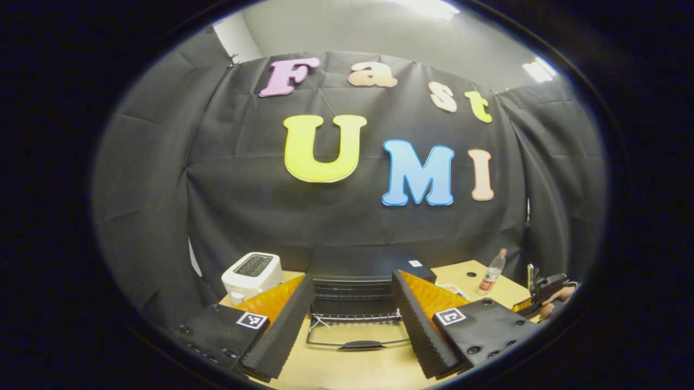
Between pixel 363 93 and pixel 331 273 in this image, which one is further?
pixel 363 93

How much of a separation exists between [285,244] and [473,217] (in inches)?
37.58

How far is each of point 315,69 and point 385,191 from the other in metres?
0.81

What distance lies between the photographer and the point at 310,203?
69.2 centimetres

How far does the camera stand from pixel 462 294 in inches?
17.80

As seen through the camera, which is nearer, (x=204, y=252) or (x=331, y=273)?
(x=331, y=273)

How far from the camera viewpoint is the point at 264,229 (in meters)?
0.69

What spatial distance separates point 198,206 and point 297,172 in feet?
1.87

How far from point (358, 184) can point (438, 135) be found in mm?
487

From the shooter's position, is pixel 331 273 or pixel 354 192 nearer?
pixel 331 273

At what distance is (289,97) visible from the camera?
65.1cm

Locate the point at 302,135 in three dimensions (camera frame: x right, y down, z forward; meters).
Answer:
(-0.187, -0.303, 0.663)

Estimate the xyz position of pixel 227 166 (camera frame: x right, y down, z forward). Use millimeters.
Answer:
(-545, -170, 638)

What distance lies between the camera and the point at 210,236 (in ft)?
2.15

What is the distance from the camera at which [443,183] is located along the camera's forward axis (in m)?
0.72

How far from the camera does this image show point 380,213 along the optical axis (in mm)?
723

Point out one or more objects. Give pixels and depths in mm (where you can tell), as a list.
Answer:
- white toaster (252, 271): 427 mm
- wooden table (347, 368)
- black electric oven (370, 265): 457 mm

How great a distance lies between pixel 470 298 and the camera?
423 millimetres
